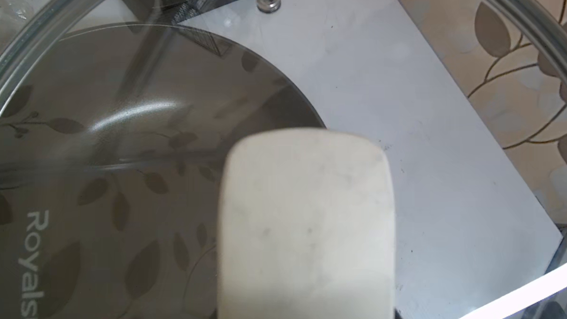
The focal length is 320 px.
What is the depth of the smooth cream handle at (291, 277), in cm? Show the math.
Physical size ≈ 4.0 cm
Edges: (217, 277), (395, 277)
Size in the image = 395 − 217 = 178 px
Distance = focal length × physical size ÷ size in the image = 320 × 4.0 ÷ 178 = 7.2 cm
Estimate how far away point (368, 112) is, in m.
0.517
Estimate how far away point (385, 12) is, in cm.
66.3
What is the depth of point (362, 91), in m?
0.533
